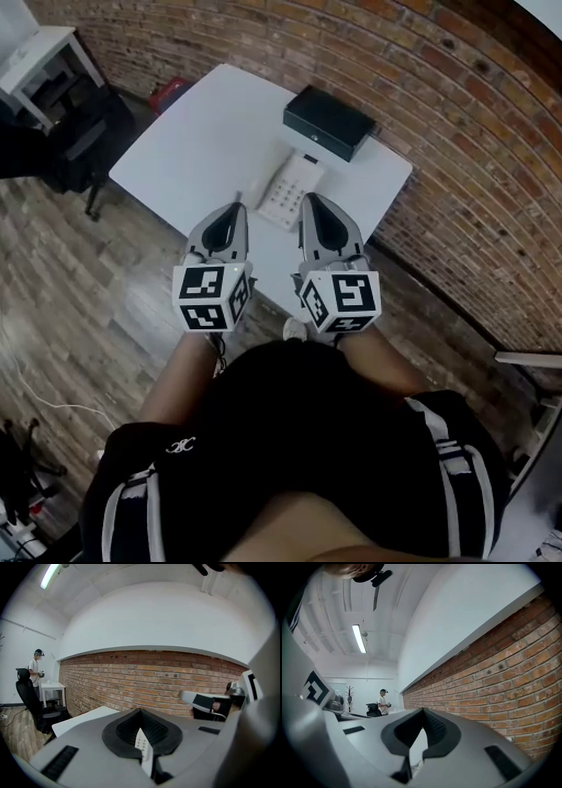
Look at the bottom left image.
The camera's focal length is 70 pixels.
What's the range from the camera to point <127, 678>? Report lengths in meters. approx. 0.693 meters
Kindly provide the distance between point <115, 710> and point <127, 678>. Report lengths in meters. approx. 0.402 meters
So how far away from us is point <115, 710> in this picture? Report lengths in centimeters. approx. 70.2 centimeters
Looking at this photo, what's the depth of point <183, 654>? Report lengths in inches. approx. 22.5 inches
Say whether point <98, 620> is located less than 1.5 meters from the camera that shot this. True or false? true
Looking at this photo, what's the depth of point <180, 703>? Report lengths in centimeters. approx. 54.7 centimeters
